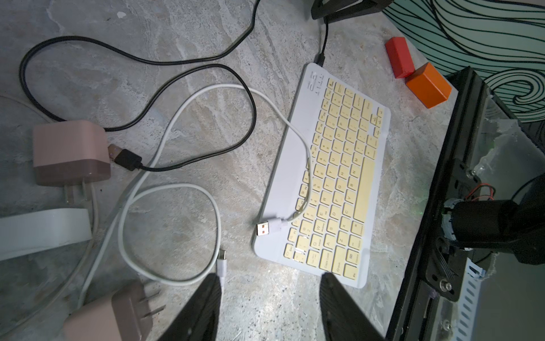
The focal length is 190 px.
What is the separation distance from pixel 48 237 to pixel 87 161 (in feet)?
0.18

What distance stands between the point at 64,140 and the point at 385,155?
35.8 cm

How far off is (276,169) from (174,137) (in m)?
0.12

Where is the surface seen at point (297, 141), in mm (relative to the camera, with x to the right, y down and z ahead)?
(36, -38, 239)

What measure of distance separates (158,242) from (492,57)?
0.62 meters

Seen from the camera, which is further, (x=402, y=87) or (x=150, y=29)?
(x=402, y=87)

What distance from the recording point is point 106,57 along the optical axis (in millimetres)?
196

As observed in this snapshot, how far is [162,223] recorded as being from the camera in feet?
0.61

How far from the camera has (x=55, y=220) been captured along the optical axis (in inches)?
5.18

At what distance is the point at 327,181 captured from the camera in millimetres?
241

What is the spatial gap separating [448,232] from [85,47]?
48.7 cm

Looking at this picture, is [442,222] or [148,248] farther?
[442,222]

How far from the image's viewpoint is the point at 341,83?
0.28 meters

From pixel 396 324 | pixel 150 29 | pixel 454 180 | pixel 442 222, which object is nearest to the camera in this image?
pixel 150 29

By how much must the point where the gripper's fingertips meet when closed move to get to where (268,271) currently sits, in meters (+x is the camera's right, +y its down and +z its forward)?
(0.000, 0.049, 0.111)

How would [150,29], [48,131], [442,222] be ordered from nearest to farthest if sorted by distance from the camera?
[48,131] → [150,29] → [442,222]

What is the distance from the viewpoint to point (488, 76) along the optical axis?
385 mm

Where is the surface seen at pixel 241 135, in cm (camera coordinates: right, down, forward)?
(-3.2, -4.2, 22.3)

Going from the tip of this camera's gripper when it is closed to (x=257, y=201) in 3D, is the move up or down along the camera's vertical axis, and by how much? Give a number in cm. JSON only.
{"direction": "up", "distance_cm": 2.1}

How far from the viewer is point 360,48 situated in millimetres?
303

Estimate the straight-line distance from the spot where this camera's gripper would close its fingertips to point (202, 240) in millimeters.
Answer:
120

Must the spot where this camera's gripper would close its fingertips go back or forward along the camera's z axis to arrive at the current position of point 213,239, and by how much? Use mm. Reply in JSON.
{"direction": "forward", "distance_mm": 101}

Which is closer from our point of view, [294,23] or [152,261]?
[152,261]

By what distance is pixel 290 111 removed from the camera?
247 millimetres

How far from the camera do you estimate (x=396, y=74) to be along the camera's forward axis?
0.31m

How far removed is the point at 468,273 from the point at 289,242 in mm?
300

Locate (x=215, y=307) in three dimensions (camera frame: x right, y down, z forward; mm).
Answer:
(-24, 57, 88)
